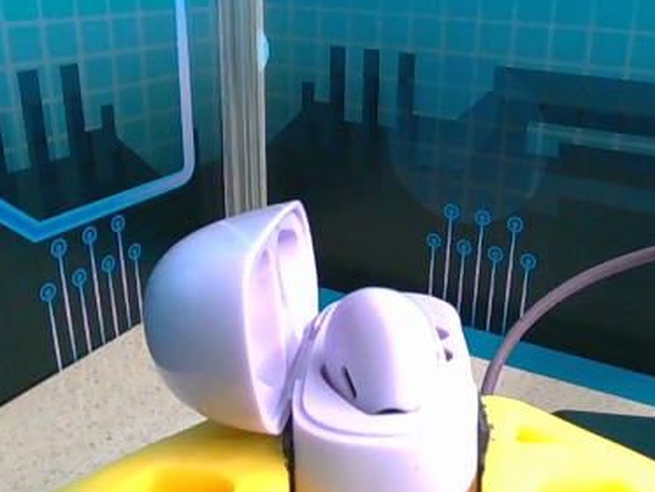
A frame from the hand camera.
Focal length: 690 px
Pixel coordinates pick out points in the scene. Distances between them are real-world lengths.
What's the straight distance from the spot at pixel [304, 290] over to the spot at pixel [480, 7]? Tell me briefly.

25.1 inches or so.

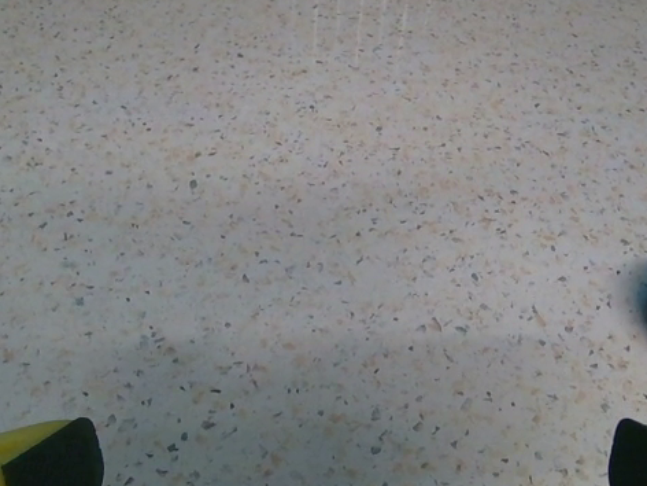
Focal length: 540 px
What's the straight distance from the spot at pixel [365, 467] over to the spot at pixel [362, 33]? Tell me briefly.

10.2 inches or so.

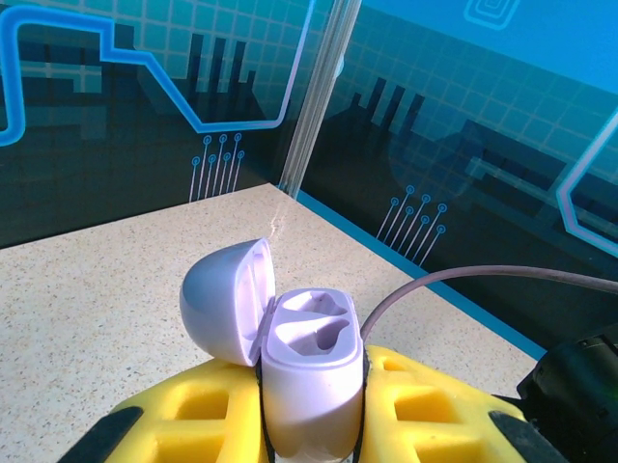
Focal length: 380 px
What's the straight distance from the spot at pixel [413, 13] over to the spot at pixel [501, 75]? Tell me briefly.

7.7 inches or so.

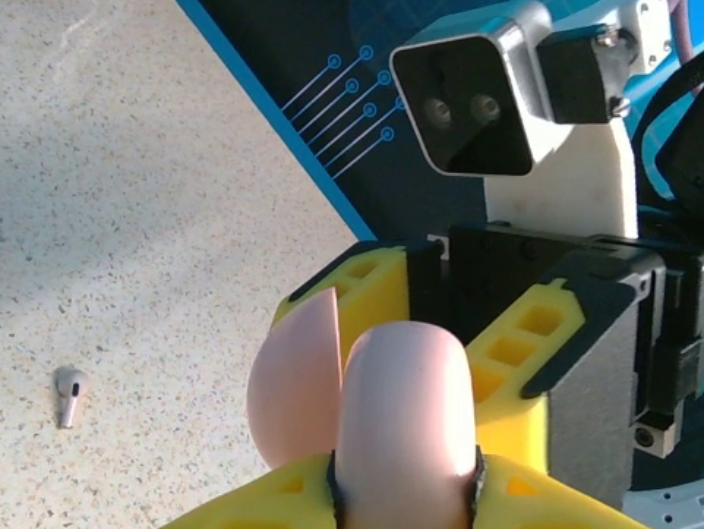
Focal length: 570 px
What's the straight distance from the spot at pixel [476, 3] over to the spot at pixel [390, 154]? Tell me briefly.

7.9 inches or so.

